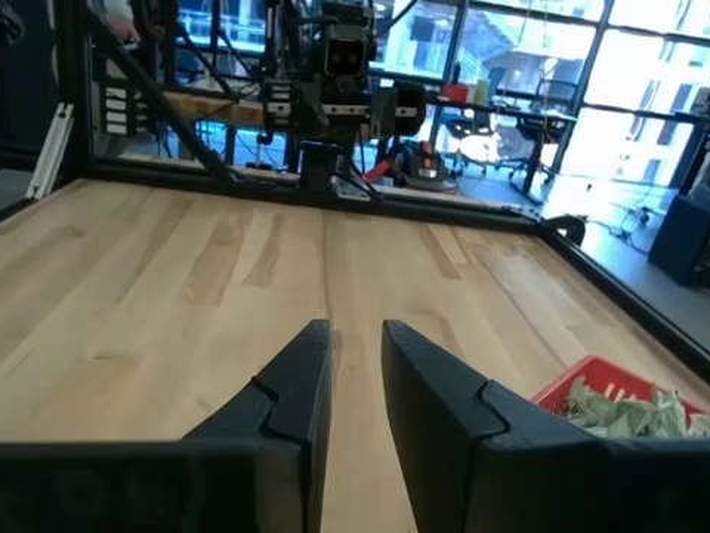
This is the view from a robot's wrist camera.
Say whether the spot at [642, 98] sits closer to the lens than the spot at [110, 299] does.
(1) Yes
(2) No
2
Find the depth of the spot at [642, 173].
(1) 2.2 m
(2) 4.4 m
2
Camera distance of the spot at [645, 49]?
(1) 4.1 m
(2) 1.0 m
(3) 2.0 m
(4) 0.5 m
1
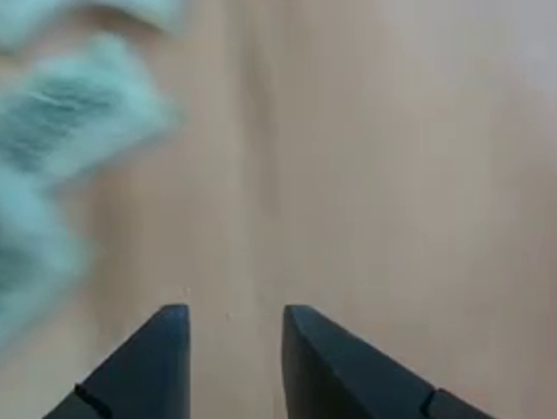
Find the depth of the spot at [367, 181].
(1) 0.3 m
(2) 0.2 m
2
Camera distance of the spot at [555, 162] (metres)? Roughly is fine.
0.2 m.
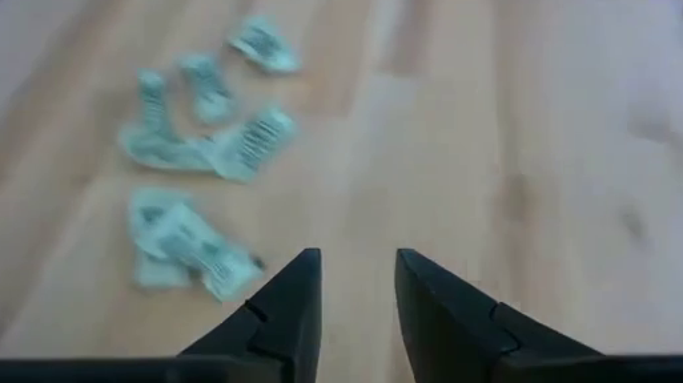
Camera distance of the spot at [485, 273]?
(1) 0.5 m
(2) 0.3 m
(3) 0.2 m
3
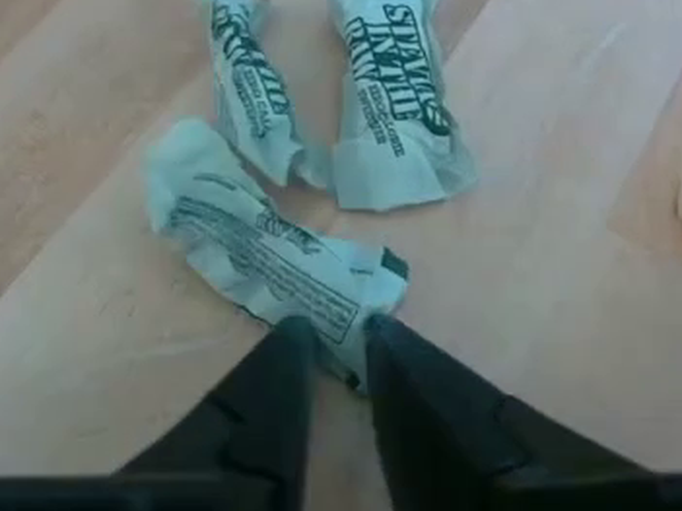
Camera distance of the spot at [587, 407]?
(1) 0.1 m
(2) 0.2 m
1
